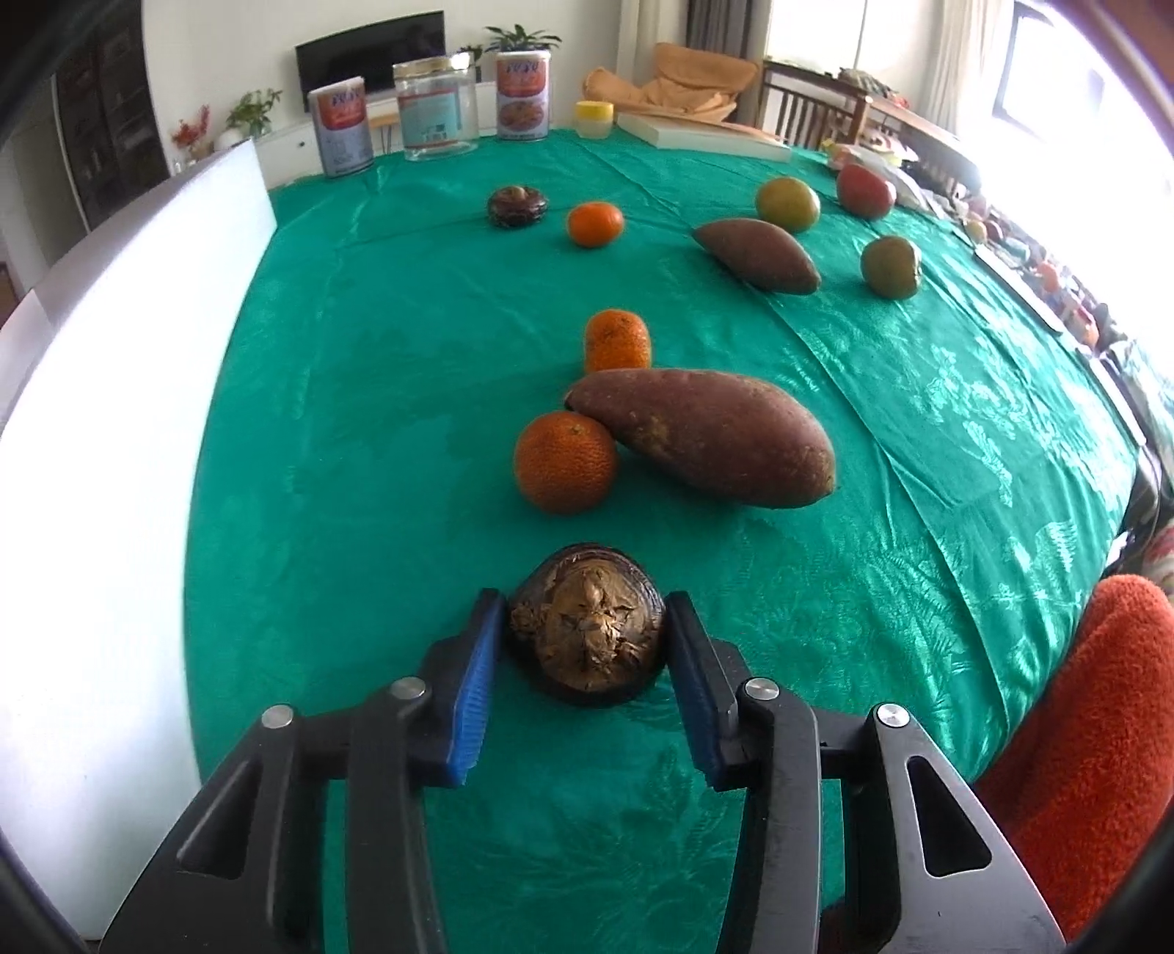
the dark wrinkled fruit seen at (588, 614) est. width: 39 millimetres
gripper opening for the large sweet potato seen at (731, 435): 36 millimetres
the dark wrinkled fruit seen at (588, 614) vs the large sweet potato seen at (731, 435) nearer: the dark wrinkled fruit
